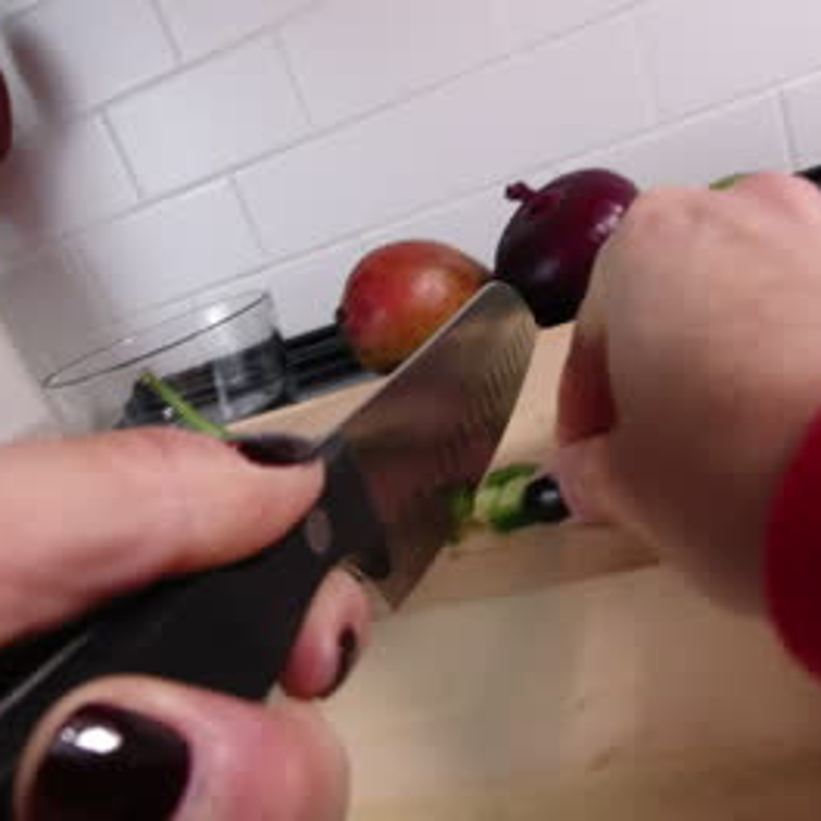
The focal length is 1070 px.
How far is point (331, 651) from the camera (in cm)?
31.5
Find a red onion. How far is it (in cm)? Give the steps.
Pixel: (561, 237)
Endpoints: (527, 300), (601, 169)
Size in the image = sqrt((601 - 527)**2 + (300 - 169)**2) = 150 px
Real size ~ 7.6 cm
Depth = focal length * real size / size in the image = 1070 * 7.6 / 150 = 54.2 cm
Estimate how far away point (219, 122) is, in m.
0.667
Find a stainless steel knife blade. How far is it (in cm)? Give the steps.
Pixel: (436, 430)
Endpoints: (371, 576), (505, 287)
Size in the image = sqrt((505 - 371)**2 + (576 - 287)**2) = 319 px
Real size ~ 11.1 cm
Depth = focal length * real size / size in the image = 1070 * 11.1 / 319 = 37.2 cm
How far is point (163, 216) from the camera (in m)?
0.702
